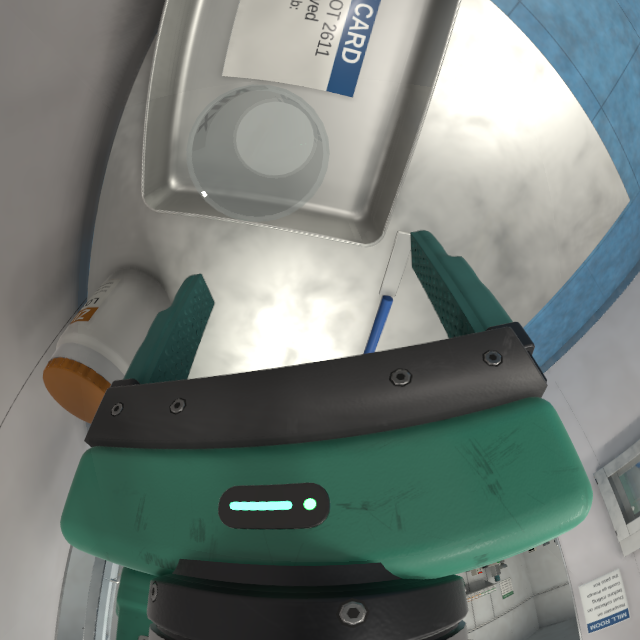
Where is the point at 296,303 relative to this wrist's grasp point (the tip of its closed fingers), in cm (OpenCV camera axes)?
(-1.7, 0.9, 16.0)

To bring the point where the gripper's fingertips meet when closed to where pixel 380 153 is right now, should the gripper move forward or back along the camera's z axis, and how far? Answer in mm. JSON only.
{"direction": "forward", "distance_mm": 66}

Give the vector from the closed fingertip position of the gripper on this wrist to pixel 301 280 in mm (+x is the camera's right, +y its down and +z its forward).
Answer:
(-11, -12, 144)

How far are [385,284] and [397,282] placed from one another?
1.2cm

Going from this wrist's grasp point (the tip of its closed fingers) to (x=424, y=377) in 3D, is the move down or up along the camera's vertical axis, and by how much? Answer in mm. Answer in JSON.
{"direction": "down", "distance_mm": 37}

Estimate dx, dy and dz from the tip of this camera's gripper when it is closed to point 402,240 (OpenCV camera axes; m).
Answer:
(0.082, -0.046, 0.116)

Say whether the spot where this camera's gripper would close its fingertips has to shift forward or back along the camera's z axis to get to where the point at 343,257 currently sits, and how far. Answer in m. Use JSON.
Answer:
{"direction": "forward", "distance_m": 0.129}

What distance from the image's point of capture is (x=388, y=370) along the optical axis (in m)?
0.06

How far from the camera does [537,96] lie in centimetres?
17.4

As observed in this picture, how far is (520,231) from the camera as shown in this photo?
0.857ft

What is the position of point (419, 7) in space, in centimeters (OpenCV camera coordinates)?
(7.5, -23.4, 13.7)

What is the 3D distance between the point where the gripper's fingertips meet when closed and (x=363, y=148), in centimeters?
13.3

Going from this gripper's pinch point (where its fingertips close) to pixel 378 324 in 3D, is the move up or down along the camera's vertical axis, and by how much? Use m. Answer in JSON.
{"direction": "down", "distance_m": 0.030}

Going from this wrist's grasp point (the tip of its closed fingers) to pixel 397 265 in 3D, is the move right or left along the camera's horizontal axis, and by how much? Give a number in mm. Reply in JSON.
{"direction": "right", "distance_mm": 80}

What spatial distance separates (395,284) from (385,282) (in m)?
0.01

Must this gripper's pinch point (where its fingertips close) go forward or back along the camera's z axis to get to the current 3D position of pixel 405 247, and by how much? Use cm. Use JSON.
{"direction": "forward", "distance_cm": 12.1}

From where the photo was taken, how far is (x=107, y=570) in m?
1.01

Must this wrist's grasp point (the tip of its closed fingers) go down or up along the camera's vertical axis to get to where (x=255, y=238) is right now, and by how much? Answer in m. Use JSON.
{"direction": "up", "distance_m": 0.047}

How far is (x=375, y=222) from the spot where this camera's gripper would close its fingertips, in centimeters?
11.2

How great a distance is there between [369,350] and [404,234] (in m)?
0.14
